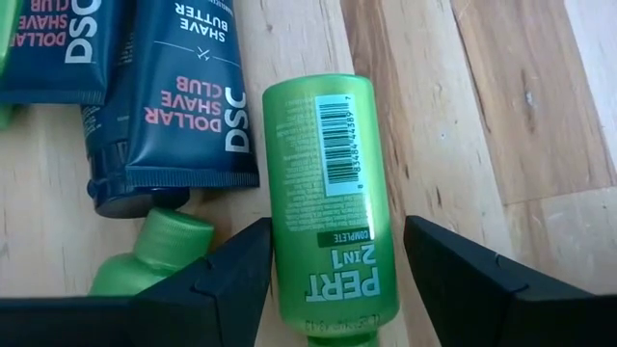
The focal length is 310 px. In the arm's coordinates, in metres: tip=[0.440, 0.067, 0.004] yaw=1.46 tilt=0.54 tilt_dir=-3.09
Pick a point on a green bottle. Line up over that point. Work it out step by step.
Green bottle: at (329, 193)
Spot straight below the gripper: (345, 226)
Offset right in the picture ~ -0.004 m
Offset up in the picture ~ 0.010 m
Picture right, in the arm's axes = (cos(yaw), sin(yaw)) = (cos(1.46), sin(1.46)) = (0.111, 0.994)
Picture up, in the arm's axes = (-sin(yaw), cos(yaw)) = (-0.994, 0.111)
Move = offset right * picture right + offset up * picture up = -0.004 * (0.111, 0.994) + 0.010 * (-0.994, 0.111) = (-0.010, -0.003) m
Goal = tip + move = (0.440, 0.067) + (-0.010, -0.003) = (0.430, 0.064) m
Length of the move = sqrt((-0.010)**2 + (-0.003)**2) = 0.010 m
Lined up before moving (within 0.02 m)? 0.010 < 0.02, so yes
